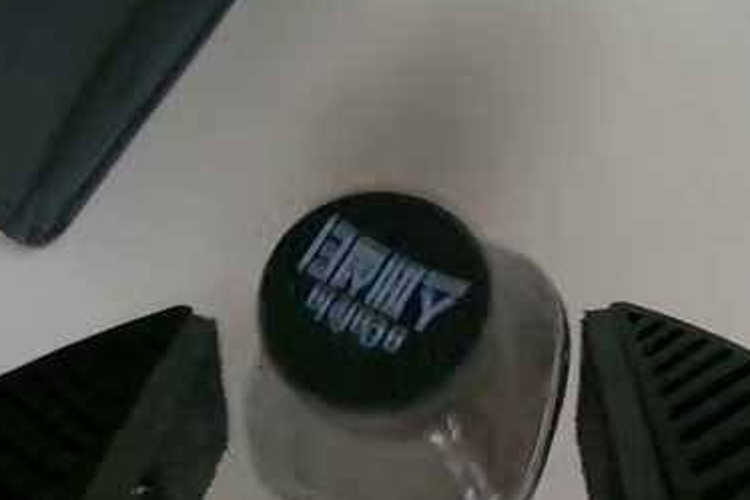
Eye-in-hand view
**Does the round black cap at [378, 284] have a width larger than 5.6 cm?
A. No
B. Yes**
A

